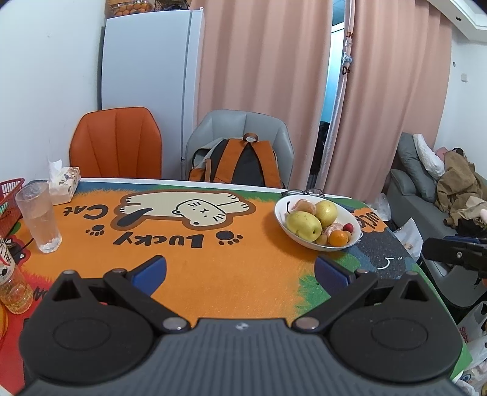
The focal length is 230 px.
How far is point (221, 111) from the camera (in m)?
1.00
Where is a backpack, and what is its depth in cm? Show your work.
Location: (230, 161)
Edge pixels: (194, 154), (276, 161)
Apparent size = √((276 − 194)² + (161 − 154)²) = 82 px
Physical size ≈ 34.4 cm
Depth = focal length × physical size / apparent size = 230 × 34.4 / 82 = 96.5 cm
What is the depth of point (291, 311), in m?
0.31
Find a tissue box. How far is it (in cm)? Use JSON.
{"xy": [63, 187], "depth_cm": 45.1}
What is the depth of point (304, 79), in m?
1.44
